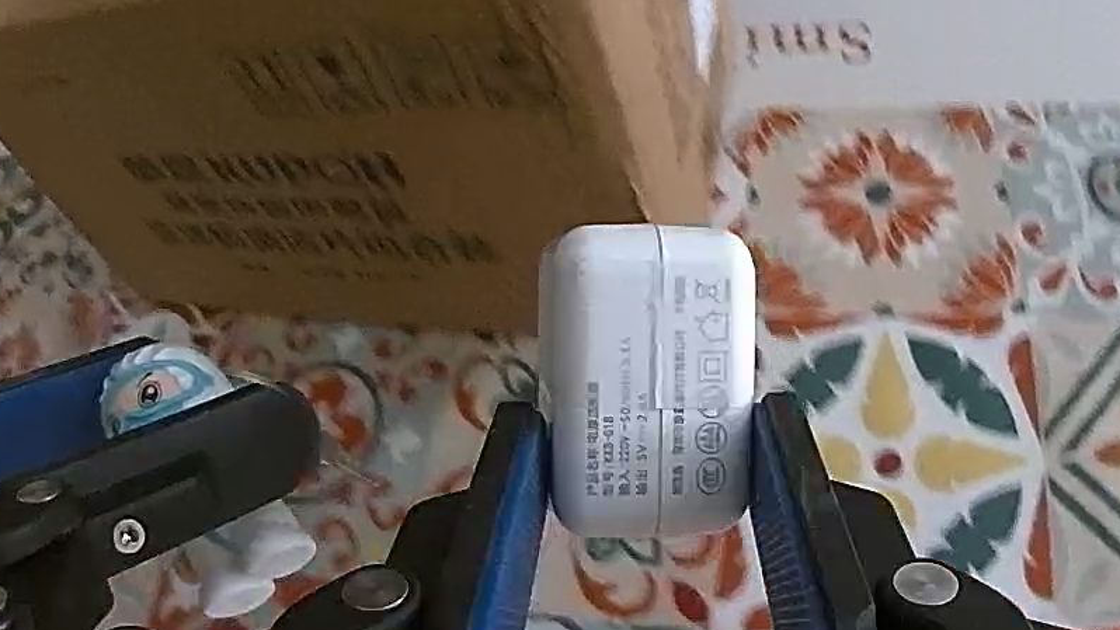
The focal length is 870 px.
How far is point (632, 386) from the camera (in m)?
0.110
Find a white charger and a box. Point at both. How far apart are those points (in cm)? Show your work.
White charger: pixel (642, 309), depth ≈ 11.0 cm
Box: pixel (361, 23), depth ≈ 17.3 cm
Offset in the image plane ≈ 7.8 cm
Depth offset = 17.3 - 11.0 = 6.3 cm
Distance = √(offset in the image plane² + depth offset²) = √(7.8² + 6.3²) = 10.0 cm
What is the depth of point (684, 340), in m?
0.111
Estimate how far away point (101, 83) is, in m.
0.203
